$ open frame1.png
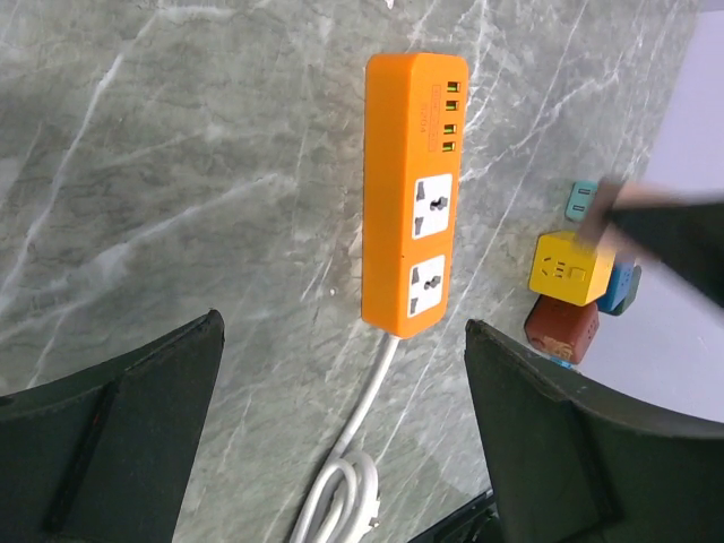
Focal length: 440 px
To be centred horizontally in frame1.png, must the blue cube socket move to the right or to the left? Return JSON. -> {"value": "left"}
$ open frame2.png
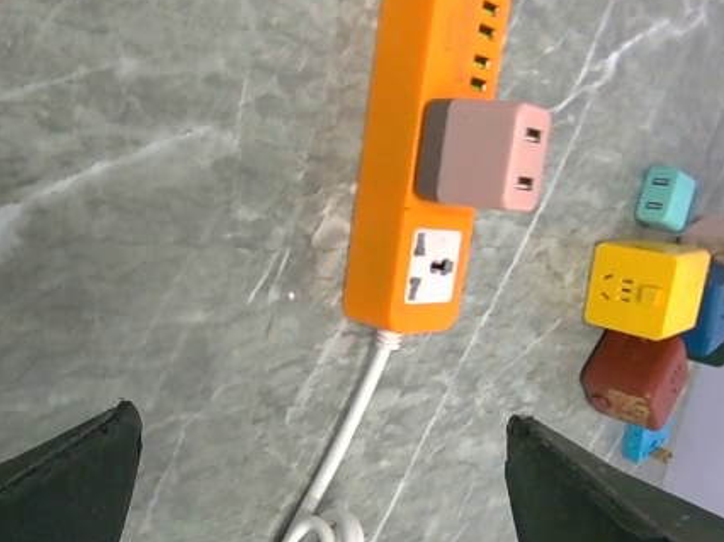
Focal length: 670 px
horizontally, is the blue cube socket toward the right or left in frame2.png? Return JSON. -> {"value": "right"}
